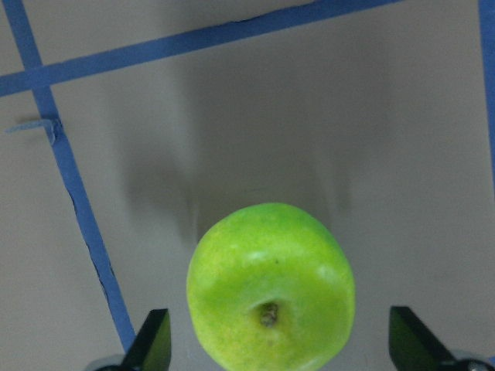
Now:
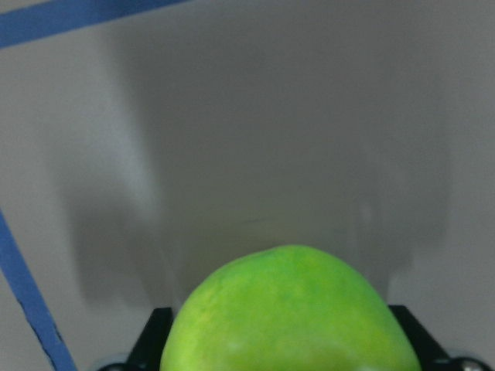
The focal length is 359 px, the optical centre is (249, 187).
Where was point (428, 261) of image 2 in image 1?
[395, 228]
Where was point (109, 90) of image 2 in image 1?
[159, 93]
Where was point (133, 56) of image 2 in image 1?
[177, 69]
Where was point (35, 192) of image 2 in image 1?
[102, 166]
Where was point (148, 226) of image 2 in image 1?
[182, 194]
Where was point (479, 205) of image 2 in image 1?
[432, 184]
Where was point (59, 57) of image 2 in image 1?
[125, 69]
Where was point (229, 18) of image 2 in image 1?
[245, 44]
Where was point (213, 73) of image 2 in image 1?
[233, 81]
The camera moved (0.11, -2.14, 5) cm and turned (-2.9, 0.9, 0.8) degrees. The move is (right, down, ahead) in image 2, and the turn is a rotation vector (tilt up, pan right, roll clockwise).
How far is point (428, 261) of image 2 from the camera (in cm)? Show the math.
Match in image 1: (395, 228)
Lens distortion: small
Without the rotation = (395, 228) rotated by (2.9, -0.9, -0.8) degrees = (388, 208)
Parallax in y = 208 - 261 = -53 px
Pixels from centre = 208 - 187 = 21 px
Depth = (focal length * move down - pixels from centre * move ahead) / parallax = (359 * (-2.14) - 21 * 5) / (-53) = (-768.26 - 105) / (-53) = -873.26 / (-53) = 16.5 cm
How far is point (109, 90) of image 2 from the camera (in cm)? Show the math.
Match in image 1: (159, 93)
Lens distortion: small
Without the rotation = (159, 93) rotated by (2.9, -0.9, -0.8) degrees = (150, 74)
Parallax in x = 150 - 109 = 41 px
Pixels from centre = 150 - 249 = -99 px
Depth = (focal length * move right - pixels from centre * move ahead) / parallax = (359 * 0.11 - (-99) * 5) / 41 = (39.49 - (-495)) / 41 = 534.49 / 41 = 13.0 cm
